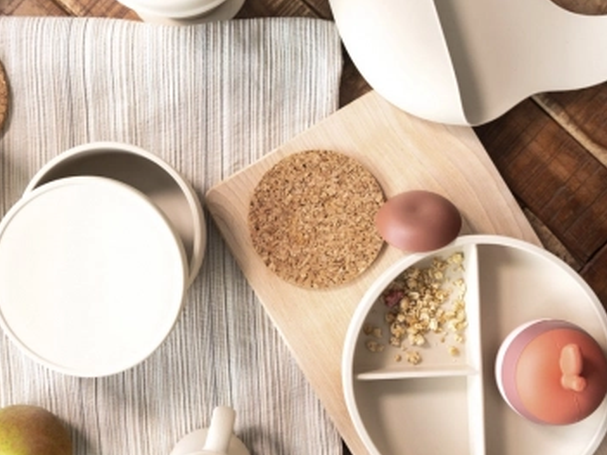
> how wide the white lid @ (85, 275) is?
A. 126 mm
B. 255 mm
A.
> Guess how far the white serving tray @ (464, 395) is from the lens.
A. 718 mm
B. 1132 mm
A.
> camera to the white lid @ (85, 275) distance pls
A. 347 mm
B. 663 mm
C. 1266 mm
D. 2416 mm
B.
